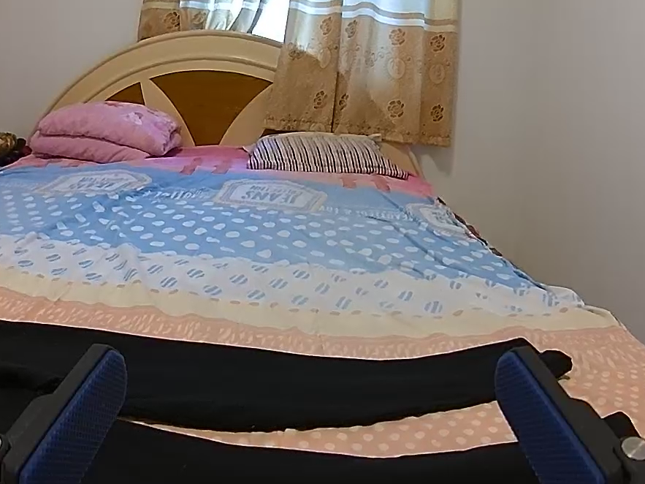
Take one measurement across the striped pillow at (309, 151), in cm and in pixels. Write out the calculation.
Physical span ≈ 56.2 cm
Edges: (250, 148), (387, 157)
Span in pixels = √((387 - 250)² + (157 - 148)²) = 137 px
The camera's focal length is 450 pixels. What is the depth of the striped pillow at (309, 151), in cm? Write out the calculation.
Distance = focal length × physical span / span in pixels = 450 × 56.2 / 137 = 184.6 cm
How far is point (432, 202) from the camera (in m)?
1.404
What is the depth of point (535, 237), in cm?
201.6
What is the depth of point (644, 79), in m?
1.202
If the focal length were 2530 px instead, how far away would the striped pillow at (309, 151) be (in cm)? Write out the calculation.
Distance = focal length × physical span / span in pixels = 2530 × 56.2 / 137 = 1037.9 cm
